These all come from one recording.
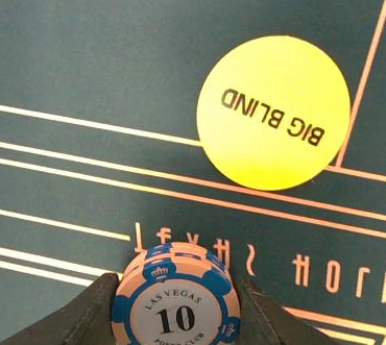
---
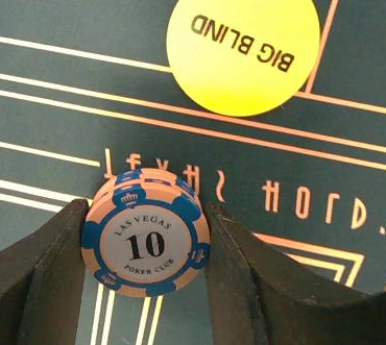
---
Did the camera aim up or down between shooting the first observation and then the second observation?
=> down
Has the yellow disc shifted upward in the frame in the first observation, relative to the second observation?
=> no
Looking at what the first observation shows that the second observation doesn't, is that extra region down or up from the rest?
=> up
